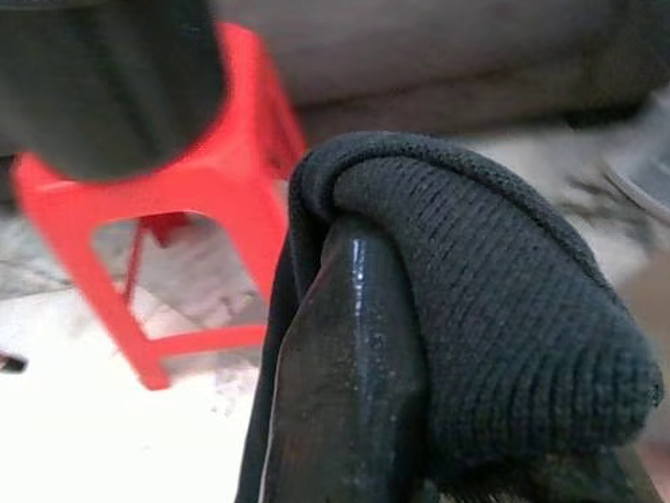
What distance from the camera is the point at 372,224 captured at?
0.070 meters

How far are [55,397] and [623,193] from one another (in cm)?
100.2

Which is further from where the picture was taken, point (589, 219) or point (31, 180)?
point (589, 219)

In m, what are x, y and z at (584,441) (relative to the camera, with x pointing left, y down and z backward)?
(-0.031, 0.024, -0.070)

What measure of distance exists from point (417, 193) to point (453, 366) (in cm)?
2.1

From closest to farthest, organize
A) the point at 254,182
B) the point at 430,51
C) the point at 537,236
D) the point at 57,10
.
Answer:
the point at 537,236 < the point at 57,10 < the point at 254,182 < the point at 430,51

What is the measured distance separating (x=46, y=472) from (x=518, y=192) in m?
0.929

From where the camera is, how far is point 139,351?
2.510ft

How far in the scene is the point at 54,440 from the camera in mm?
832

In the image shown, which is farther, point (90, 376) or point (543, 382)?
point (90, 376)

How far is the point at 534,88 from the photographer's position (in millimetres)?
903

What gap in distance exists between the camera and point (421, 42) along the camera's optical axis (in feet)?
2.598

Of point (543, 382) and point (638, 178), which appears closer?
point (543, 382)

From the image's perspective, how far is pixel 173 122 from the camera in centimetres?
47.9

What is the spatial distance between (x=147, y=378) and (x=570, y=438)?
829mm

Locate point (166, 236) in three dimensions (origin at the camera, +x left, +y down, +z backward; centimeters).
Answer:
(31.9, -2.9, -102.2)

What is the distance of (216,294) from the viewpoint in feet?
3.051

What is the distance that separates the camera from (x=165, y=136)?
48.6 cm

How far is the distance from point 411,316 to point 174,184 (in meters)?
0.496

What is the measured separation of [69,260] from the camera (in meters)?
0.604

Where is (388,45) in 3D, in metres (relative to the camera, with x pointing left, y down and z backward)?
(-0.079, -0.304, -0.789)

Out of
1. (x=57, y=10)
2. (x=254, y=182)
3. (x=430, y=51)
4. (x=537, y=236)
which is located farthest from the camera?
(x=430, y=51)

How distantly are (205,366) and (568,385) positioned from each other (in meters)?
0.848
